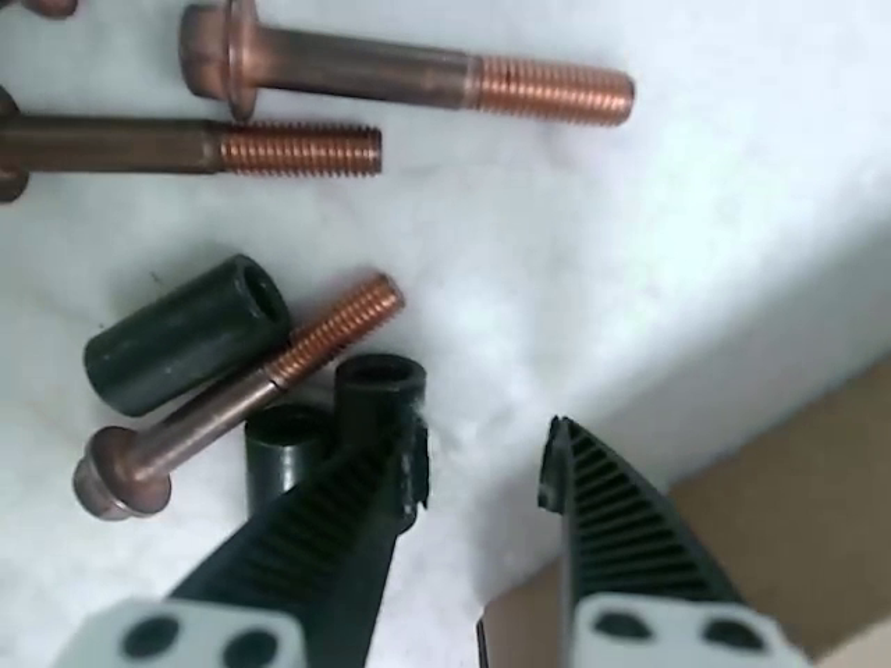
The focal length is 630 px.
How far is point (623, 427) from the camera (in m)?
0.133
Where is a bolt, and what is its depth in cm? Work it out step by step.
Location: (238, 397)
Edges: (78, 500), (361, 338)
Size in the image = √((361 - 78)² + (500 - 338)²) = 326 px
Real size ≈ 6.2 cm
Distance = focal length · real size / size in the image = 630 · 6.2 / 326 = 12.0 cm
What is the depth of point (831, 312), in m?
0.126
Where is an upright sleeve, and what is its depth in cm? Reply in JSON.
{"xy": [379, 388], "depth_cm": 11.8}
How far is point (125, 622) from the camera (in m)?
0.074
